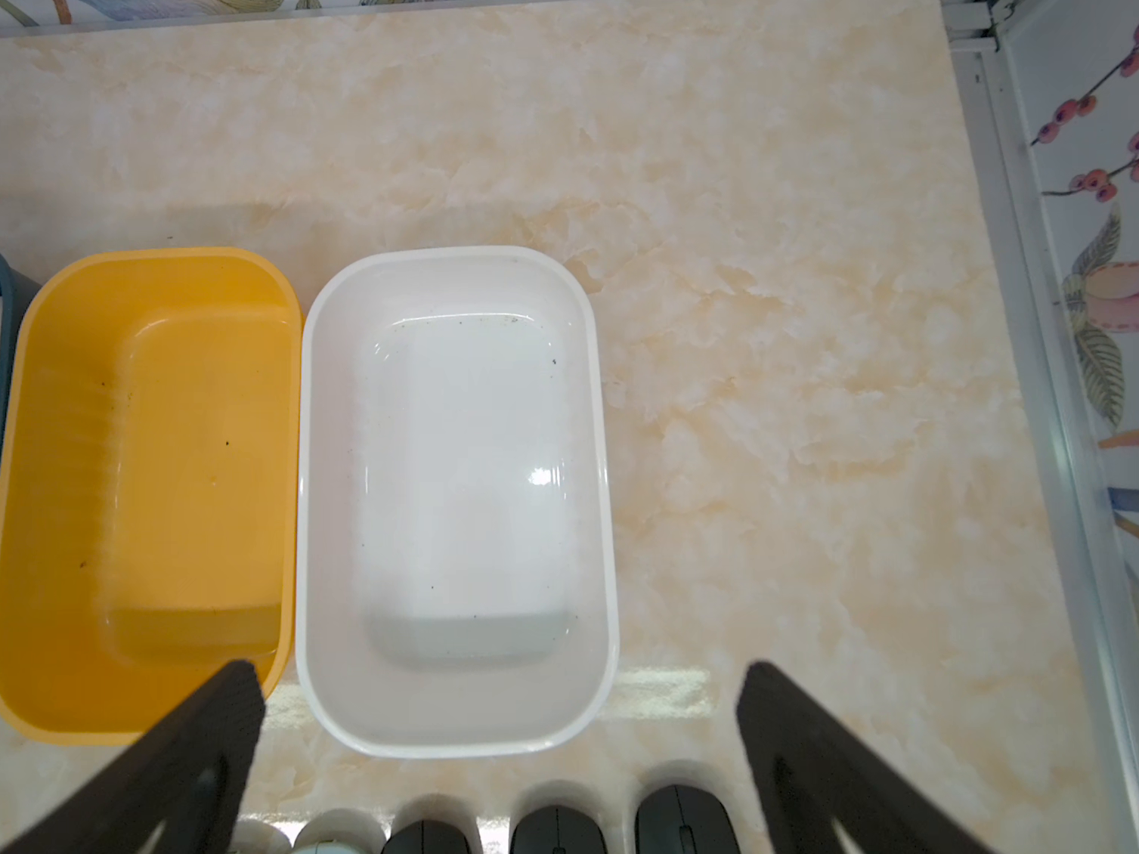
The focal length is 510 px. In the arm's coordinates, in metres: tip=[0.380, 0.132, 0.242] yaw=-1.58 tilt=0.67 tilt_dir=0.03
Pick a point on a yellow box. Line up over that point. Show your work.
Yellow box: pixel (7, 524)
Going straight down, the gripper lands at: (512, 578)
Error right in the picture ≈ -0.269 m
Error up in the picture ≈ 0.029 m
Picture right, in the arm's axes = (cos(yaw), sin(yaw)) = (cos(-1.58), sin(-1.58)) = (-0.009, -1.000)
Picture up, in the arm's axes = (-sin(yaw), cos(yaw)) = (1.000, -0.009)
Move = error right × picture right + error up × picture up = -0.269 × (-0.009, -1.000) + 0.029 × (1.000, -0.009) = (0.031, 0.269) m
Target = tip + move = (0.380, 0.132) + (0.031, 0.269) = (0.411, 0.401) m
Length of the move = √(0.031² + 0.269²) = 0.271 m
Lined up before moving (within 0.02 m)? 0.271 ≥ 0.02, so no
